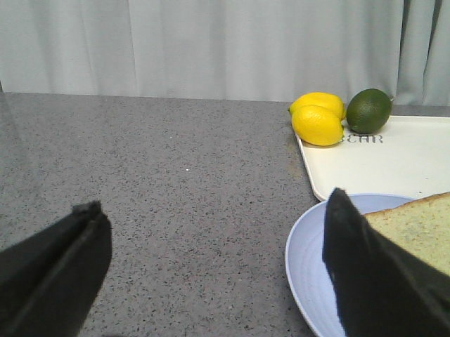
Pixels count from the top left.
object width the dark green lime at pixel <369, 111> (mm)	65
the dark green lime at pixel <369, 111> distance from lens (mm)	552
